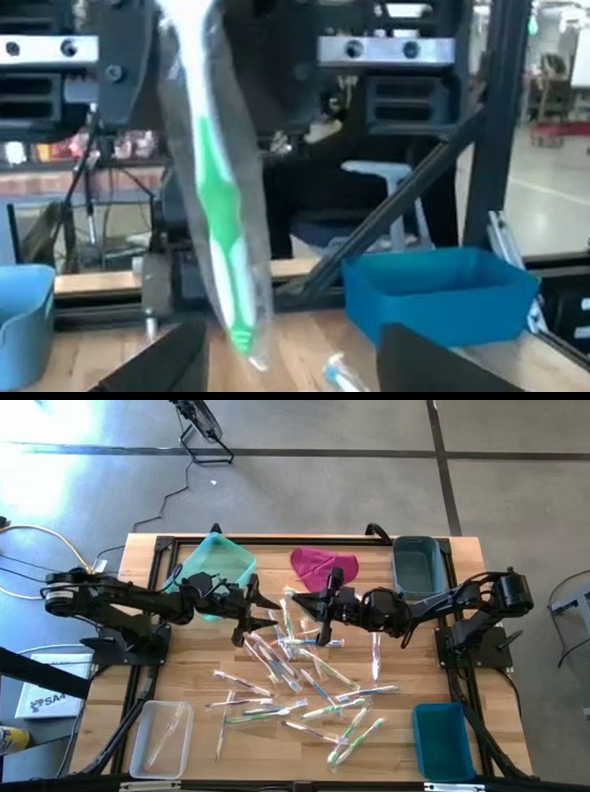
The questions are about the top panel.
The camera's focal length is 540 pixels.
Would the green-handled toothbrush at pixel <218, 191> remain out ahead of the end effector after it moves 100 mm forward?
No
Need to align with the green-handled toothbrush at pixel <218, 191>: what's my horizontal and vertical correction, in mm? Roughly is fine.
Left: 19 mm, then up: 23 mm
